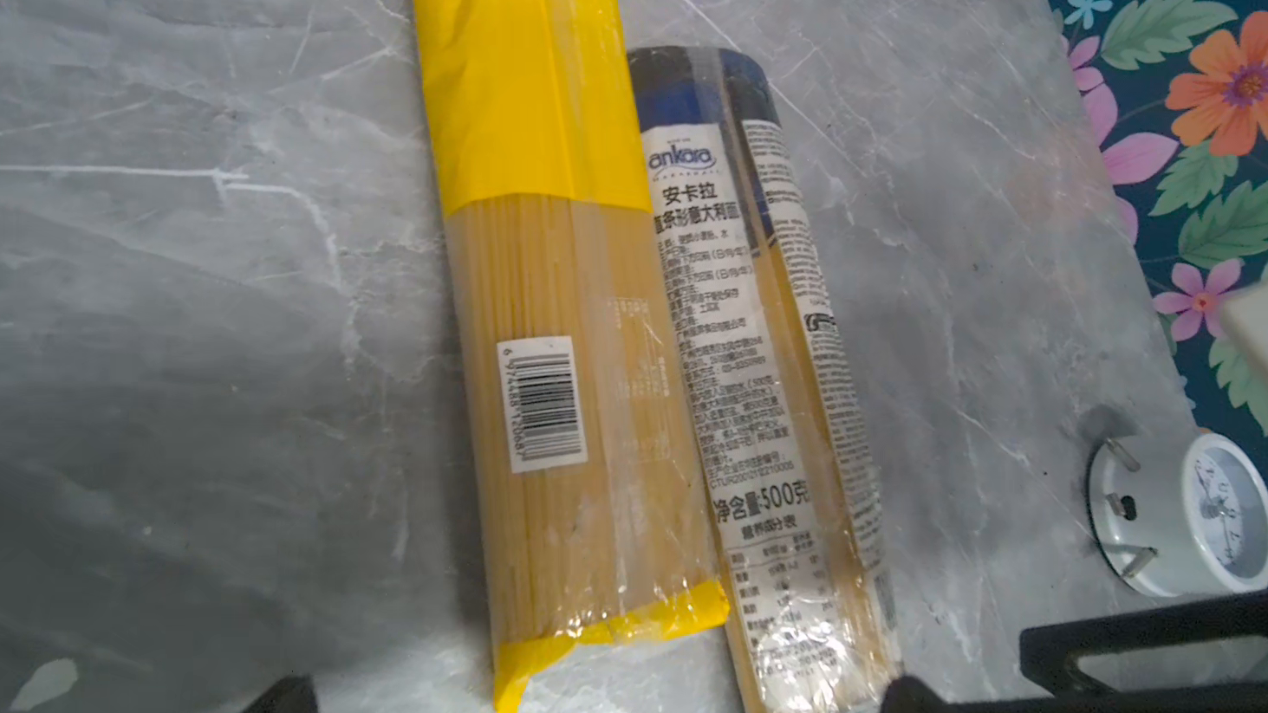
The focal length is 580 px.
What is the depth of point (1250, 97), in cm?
41.9
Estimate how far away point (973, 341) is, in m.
0.33
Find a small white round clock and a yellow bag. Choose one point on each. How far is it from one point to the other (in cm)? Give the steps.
Small white round clock: pixel (1223, 515), depth ≈ 31.9 cm
Yellow bag: pixel (553, 323), depth ≈ 18.7 cm
Difference across the image ≈ 36.8 cm
Depth difference = 31.9 - 18.7 = 13.2 cm
Total distance = √(difference across the image² + depth difference²) = √(36.8² + 13.2²) = 39.1 cm
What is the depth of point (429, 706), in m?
0.18
